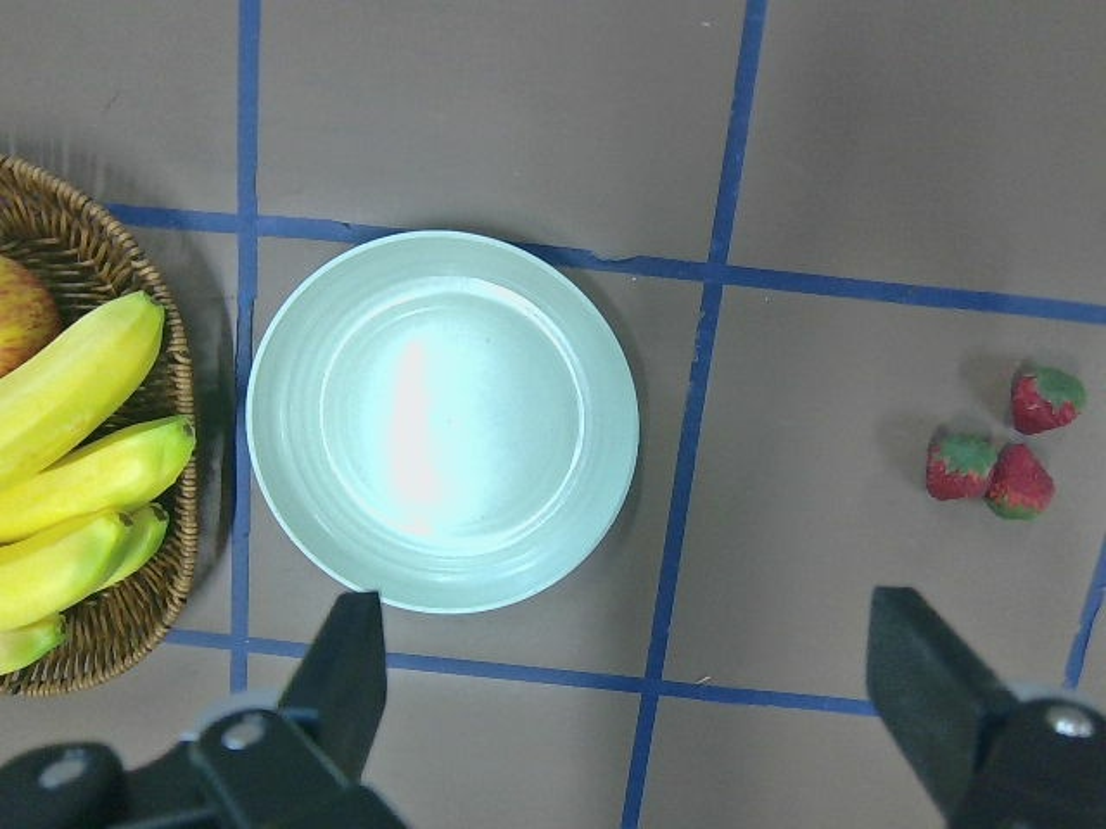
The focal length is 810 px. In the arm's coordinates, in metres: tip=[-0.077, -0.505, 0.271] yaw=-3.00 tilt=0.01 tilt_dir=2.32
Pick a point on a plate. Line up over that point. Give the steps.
Plate: at (443, 401)
Going straight down, the gripper lands at: (598, 380)
Gap right in the picture ~ -0.080 m
Gap up in the picture ~ -0.011 m
Picture right, in the arm's axes = (cos(yaw), sin(yaw)) = (cos(-3.00), sin(-3.00)) = (-0.990, -0.141)
Picture up, in the arm's axes = (-sin(yaw), cos(yaw)) = (0.141, -0.990)
Move = gap right * picture right + gap up * picture up = -0.080 * (-0.990, -0.141) + (-0.011) * (0.141, -0.990) = (0.078, 0.022) m
Goal = tip + move = (-0.077, -0.505) + (0.078, 0.022) = (0.001, -0.483) m
Length of the move = sqrt(0.078**2 + 0.022**2) = 0.081 m
Lined up before moving (within 0.02 m)? 0.081 >= 0.02, so no
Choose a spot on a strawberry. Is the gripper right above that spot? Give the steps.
Strawberry: at (1046, 396)
Going straight down, the gripper lands at: (598, 380)
Gap right in the picture ~ 0.222 m
Gap up in the picture ~ -0.010 m
Picture right, in the arm's axes = (cos(yaw), sin(yaw)) = (cos(-3.00), sin(-3.00)) = (-0.990, -0.141)
Picture up, in the arm's axes = (-sin(yaw), cos(yaw)) = (0.141, -0.990)
Move = gap right * picture right + gap up * picture up = 0.222 * (-0.990, -0.141) + (-0.010) * (0.141, -0.990) = (-0.221, -0.021) m
Goal = tip + move = (-0.077, -0.505) + (-0.221, -0.021) = (-0.298, -0.526) m
Length of the move = sqrt((-0.221)**2 + (-0.021)**2) = 0.222 m
Lined up (within 0.02 m)? 0.222 >= 0.02, so no
